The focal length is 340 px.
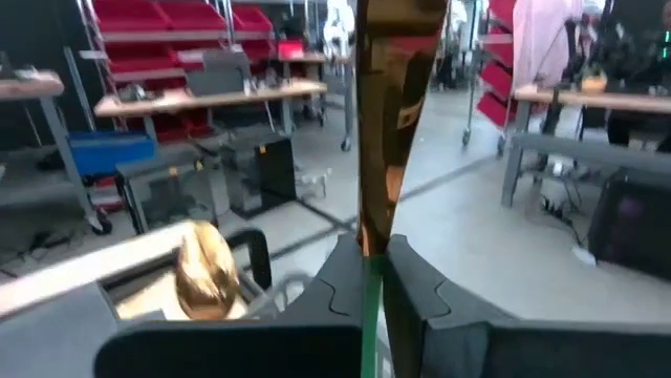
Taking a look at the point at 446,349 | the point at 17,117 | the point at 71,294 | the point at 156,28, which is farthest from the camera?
the point at 156,28

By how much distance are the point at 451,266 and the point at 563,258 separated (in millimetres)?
567

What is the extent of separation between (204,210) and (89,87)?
2.089 m

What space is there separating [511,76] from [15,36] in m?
4.086

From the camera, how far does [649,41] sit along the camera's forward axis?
1766 mm

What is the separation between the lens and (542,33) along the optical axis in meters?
2.573

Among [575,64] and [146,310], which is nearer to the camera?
[146,310]

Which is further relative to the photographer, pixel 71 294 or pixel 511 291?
pixel 511 291

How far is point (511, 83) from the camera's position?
2.849 meters

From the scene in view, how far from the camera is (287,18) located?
12.301 feet

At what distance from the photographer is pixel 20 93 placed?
1743 mm

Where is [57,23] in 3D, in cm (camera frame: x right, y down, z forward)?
(-238.3, -142.9, 285.9)

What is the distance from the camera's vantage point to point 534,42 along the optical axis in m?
2.596

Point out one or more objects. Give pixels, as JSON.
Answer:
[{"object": "knife", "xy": [390, 158]}]

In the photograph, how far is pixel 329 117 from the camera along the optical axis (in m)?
4.159

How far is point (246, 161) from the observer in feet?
6.740

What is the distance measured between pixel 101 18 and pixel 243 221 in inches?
95.27

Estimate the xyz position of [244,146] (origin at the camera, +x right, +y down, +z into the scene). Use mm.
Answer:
(-558, -273, 2065)
